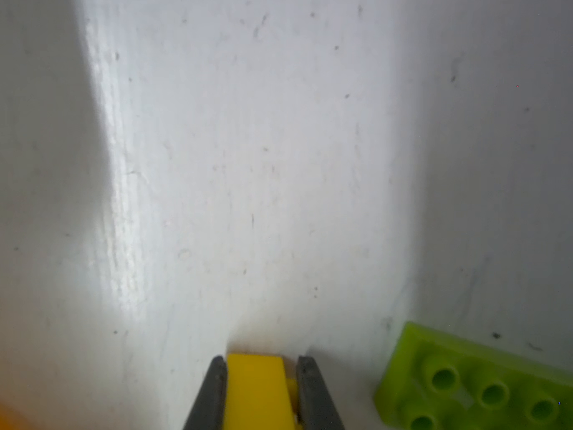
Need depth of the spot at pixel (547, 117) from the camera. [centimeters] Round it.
Roughly 9 centimeters.
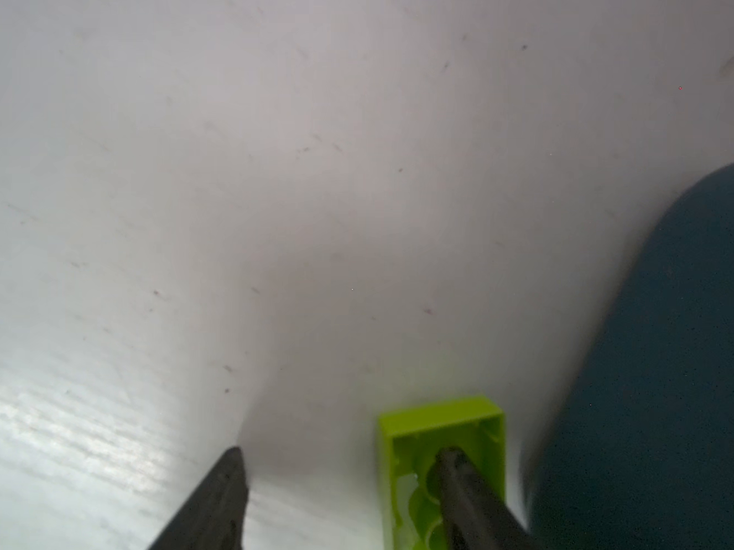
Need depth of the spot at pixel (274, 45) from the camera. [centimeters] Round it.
Roughly 8 centimeters.
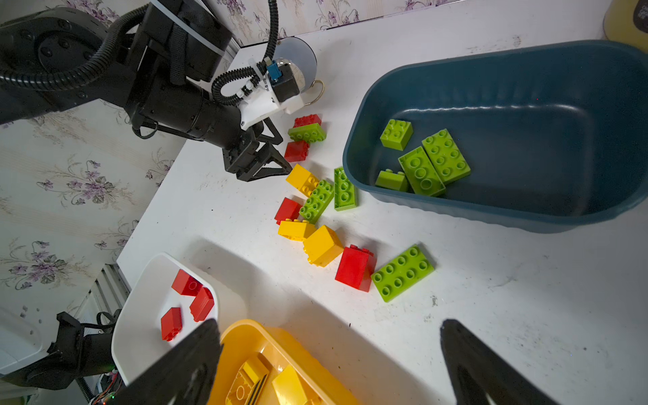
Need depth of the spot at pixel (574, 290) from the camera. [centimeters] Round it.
Roughly 19 centimeters.
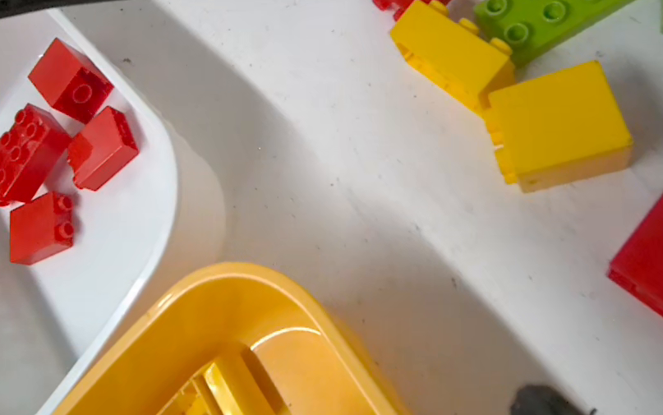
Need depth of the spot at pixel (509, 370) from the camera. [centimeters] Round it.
Roughly 24 centimeters.
